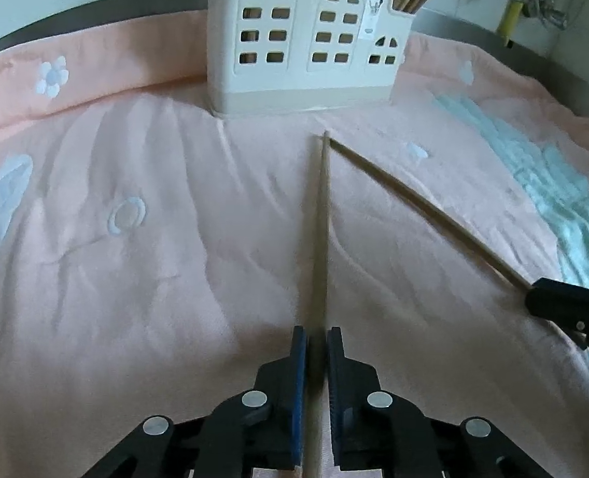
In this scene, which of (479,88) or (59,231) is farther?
(479,88)

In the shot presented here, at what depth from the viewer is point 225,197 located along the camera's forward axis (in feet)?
0.60

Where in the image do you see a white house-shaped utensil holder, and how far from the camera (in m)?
(309, 51), 0.234 m

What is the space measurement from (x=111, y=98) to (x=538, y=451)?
435mm

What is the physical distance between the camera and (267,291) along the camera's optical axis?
14.4cm

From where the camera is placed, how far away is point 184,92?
285 millimetres

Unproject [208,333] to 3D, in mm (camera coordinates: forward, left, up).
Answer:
(127, 37, -39)

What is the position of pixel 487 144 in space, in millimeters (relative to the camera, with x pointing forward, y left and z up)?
(289, -205, 105)

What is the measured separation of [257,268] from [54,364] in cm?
11.0

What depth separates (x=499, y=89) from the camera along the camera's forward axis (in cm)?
41.4

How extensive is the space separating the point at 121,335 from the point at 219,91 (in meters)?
0.20

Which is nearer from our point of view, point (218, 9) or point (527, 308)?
point (527, 308)

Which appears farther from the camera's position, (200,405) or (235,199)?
(235,199)

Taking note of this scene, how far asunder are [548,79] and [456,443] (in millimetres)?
760

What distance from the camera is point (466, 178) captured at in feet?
0.76

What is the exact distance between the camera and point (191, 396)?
0.11 meters

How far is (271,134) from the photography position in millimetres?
239

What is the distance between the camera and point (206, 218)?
171 mm
